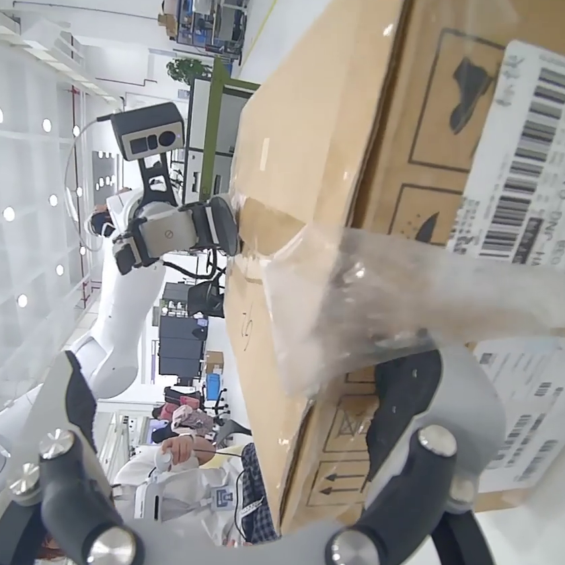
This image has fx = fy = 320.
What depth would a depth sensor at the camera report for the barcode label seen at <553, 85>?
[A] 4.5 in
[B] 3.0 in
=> B
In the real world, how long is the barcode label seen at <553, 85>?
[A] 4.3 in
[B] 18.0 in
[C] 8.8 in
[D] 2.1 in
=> D
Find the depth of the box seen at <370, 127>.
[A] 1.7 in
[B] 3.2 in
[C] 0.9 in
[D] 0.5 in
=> B
